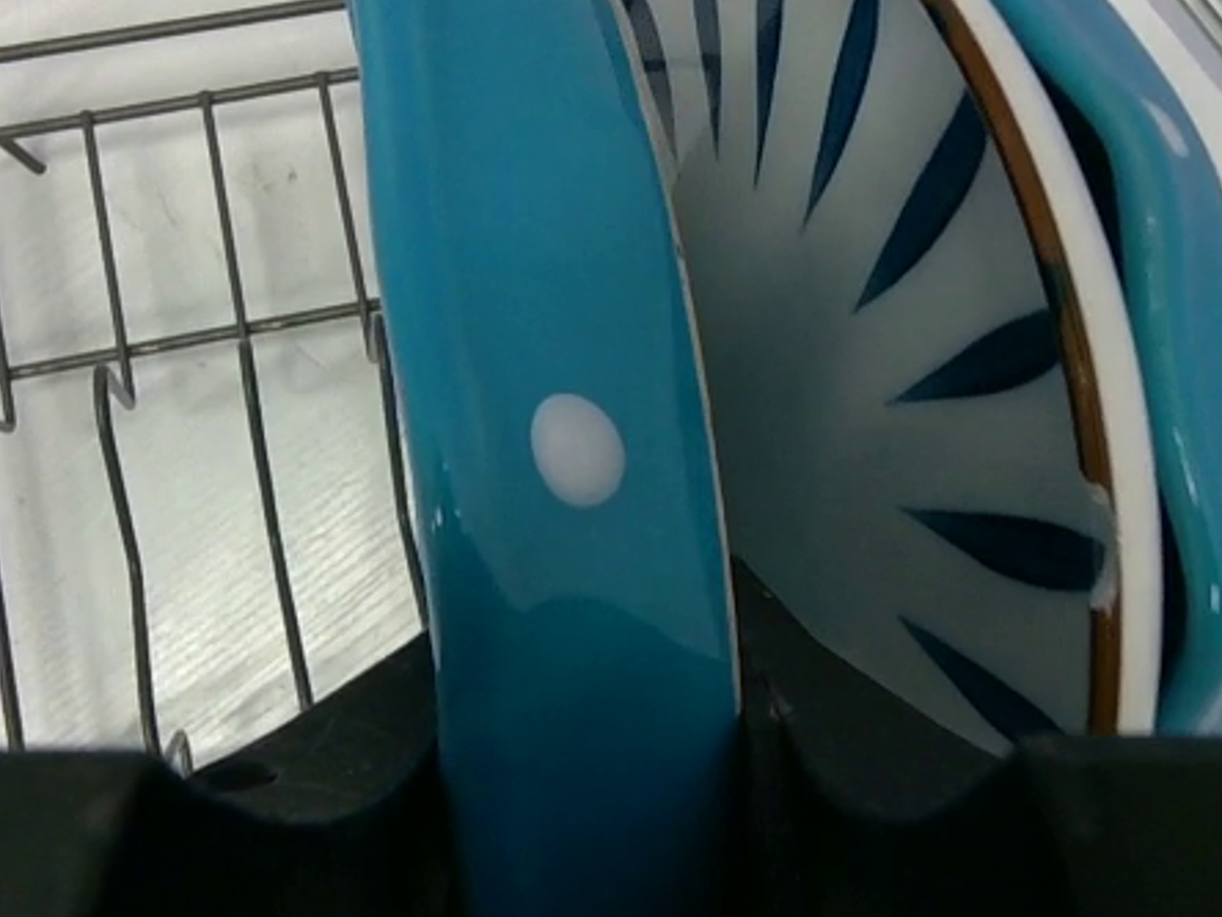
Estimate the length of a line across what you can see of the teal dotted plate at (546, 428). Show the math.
Actual size: about 2.5 cm
Opposite edges: (402, 436), (702, 398)
Size in the image = sqrt((702 - 402)^2 + (436 - 398)^2) = 302 px
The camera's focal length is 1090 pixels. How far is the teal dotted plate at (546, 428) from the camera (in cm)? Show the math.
Distance from the camera = focal length * actual size / size in the image = 1090 * 2.5 / 302 = 9.0 cm
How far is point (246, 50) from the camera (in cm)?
30.3
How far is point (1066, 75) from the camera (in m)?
0.117
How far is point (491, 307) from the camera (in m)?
0.083
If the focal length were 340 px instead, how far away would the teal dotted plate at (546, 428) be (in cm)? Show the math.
Distance from the camera = focal length * actual size / size in the image = 340 * 2.5 / 302 = 2.8 cm
